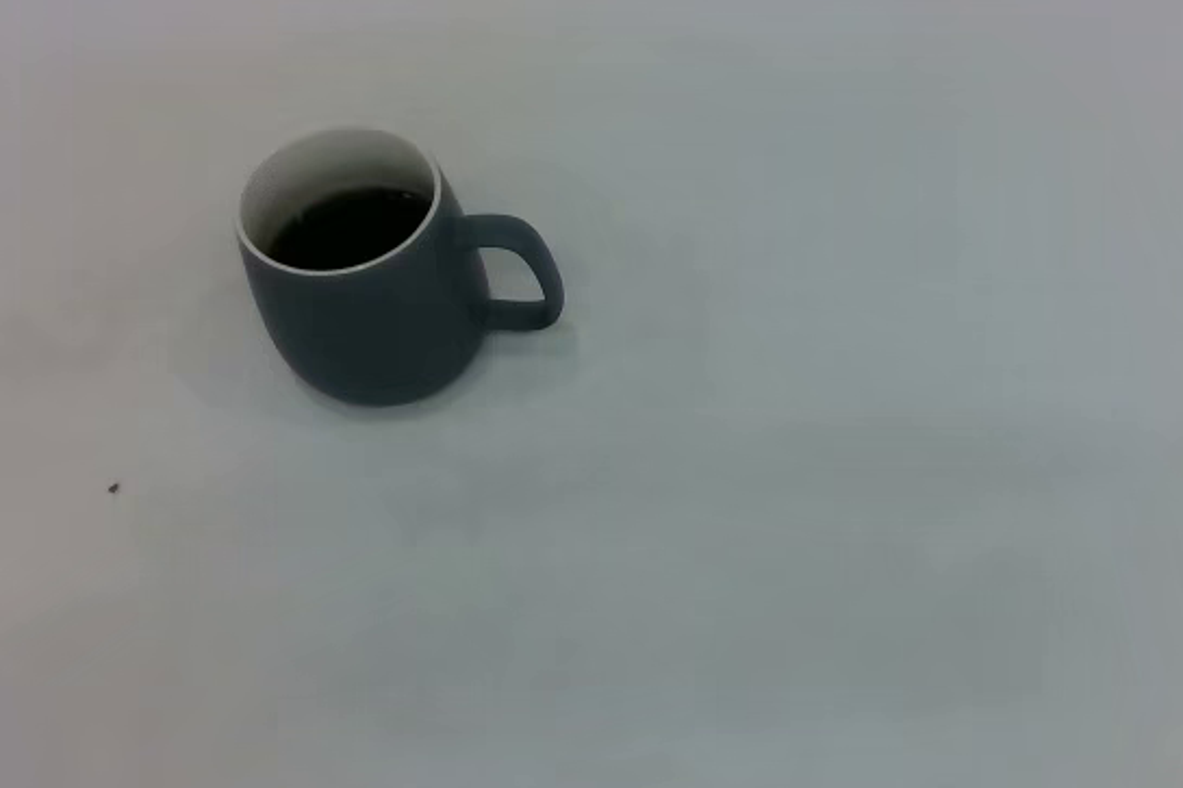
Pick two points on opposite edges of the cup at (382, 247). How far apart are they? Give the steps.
Real size ≈ 11.6 cm
Edge pixels: (315, 133), (457, 375)
Apparent size = √((457 - 315)² + (375 - 133)²) = 281 px
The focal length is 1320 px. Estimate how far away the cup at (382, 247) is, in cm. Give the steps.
Depth = focal length × real size / apparent size = 1320 × 11.6 / 281 = 54.5 cm
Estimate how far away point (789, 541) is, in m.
0.548
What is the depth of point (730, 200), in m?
0.643
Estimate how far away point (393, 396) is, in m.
0.576
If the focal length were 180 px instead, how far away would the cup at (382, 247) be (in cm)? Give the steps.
Depth = focal length × real size / apparent size = 180 × 11.6 / 281 = 7.4 cm
